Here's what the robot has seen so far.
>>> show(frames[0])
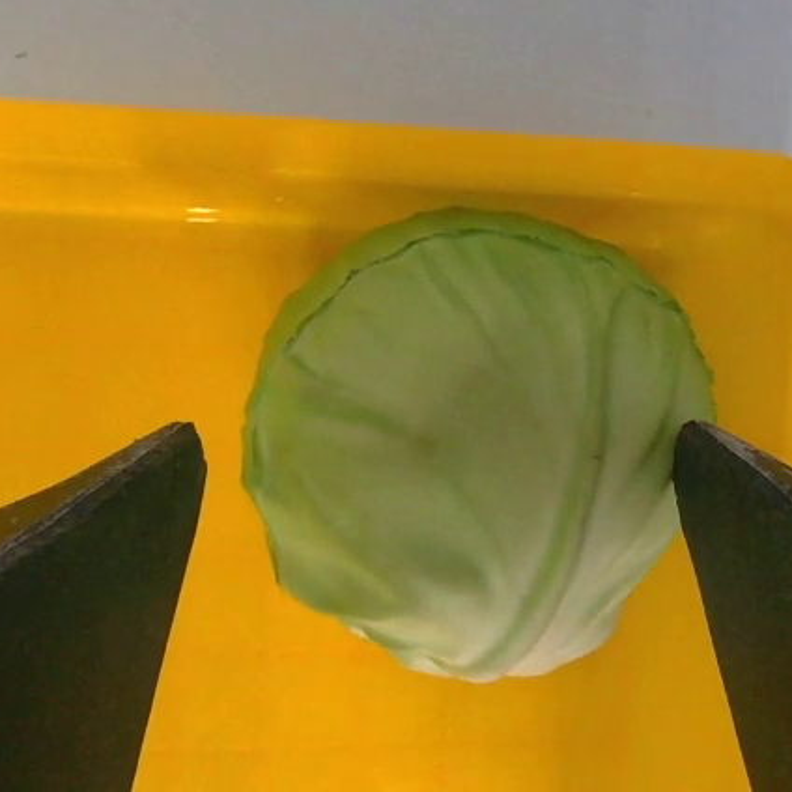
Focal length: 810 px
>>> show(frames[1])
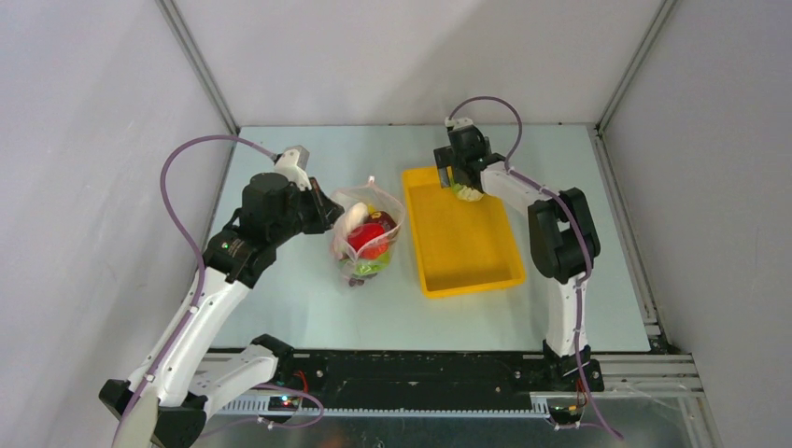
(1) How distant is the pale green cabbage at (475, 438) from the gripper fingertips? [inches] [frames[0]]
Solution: 0.6
